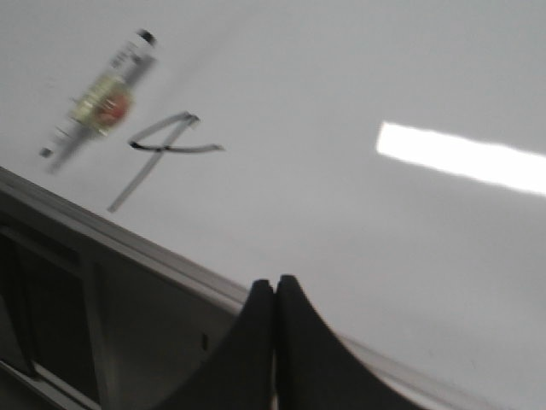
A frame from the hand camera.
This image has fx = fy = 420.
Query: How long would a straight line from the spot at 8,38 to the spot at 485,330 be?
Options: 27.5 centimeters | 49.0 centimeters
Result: 49.0 centimeters
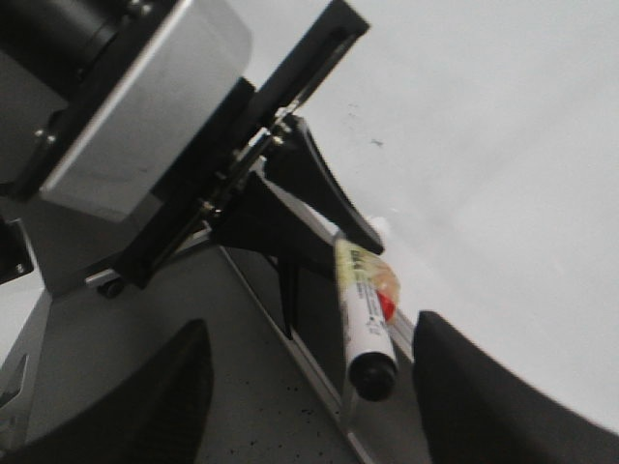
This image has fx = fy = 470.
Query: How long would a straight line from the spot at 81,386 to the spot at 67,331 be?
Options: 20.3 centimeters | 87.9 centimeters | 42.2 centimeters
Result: 20.3 centimeters
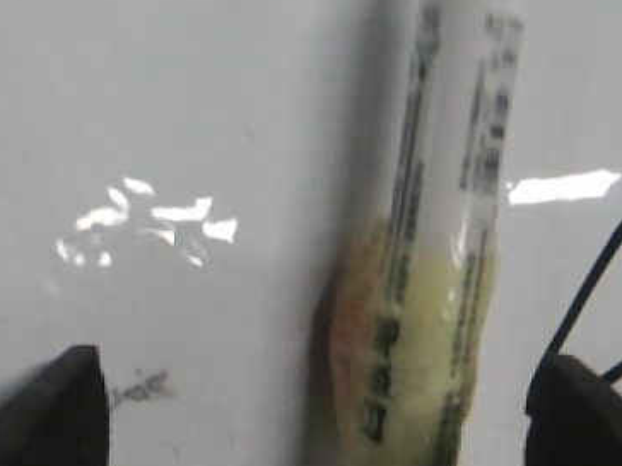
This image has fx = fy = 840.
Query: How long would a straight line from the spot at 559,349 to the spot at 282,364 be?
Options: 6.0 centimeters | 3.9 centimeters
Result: 6.0 centimeters
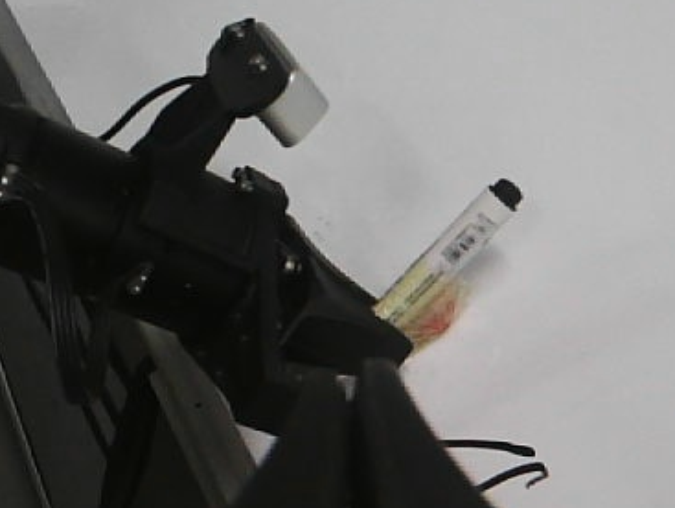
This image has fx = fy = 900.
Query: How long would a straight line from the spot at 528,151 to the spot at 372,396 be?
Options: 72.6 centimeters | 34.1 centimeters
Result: 34.1 centimeters
